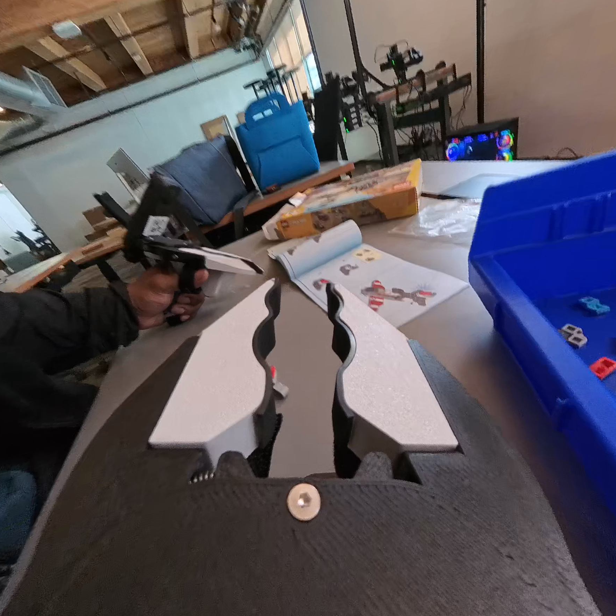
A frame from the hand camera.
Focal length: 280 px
The picture puts the spot at (567,166) at a depth of 0.6 ft.
Of the spot at (398,118) and the spot at (384,435), the more remote from the camera is the spot at (398,118).
The Euclidean distance from the spot at (368,66) to the spot at (398,118) measures 5.8 ft.
The z-distance from the camera to the spot at (37,100) is 13.7 ft.
Seen from the camera, the spot at (615,9) lies at a depth of 5.6 ft.
In this image, the depth of the spot at (368,66) is roughly 12.3 ft.
By my estimate, the spot at (598,289) is 0.7 ft from the camera.
